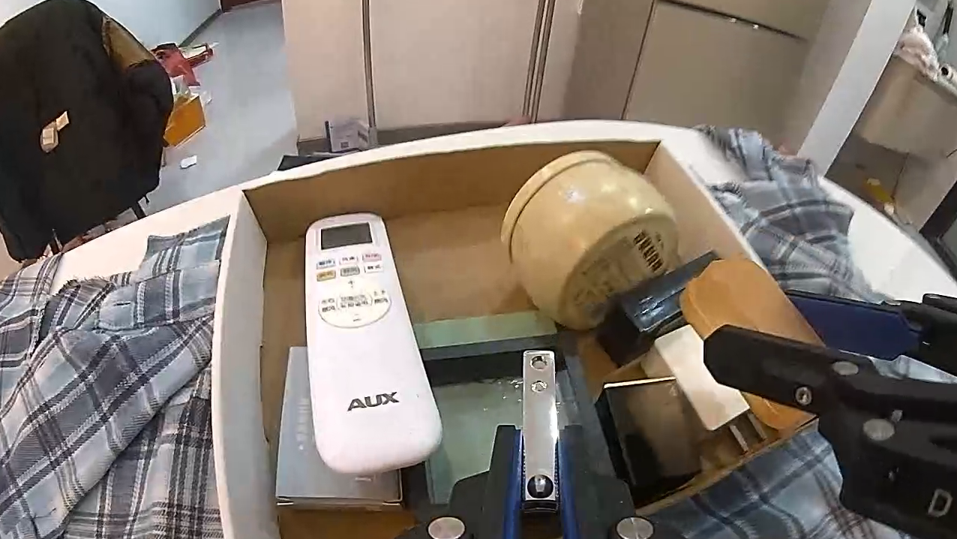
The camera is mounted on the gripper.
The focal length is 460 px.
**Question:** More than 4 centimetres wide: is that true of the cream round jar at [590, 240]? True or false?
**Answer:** True

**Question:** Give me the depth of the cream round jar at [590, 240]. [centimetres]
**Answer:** 16.7 centimetres

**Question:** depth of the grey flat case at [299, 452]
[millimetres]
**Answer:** 144 millimetres

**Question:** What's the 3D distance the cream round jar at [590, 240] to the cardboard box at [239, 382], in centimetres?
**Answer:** 14.5 centimetres

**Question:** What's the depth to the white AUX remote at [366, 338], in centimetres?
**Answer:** 15.7 centimetres

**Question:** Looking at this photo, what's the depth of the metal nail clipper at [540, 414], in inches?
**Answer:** 4.9 inches

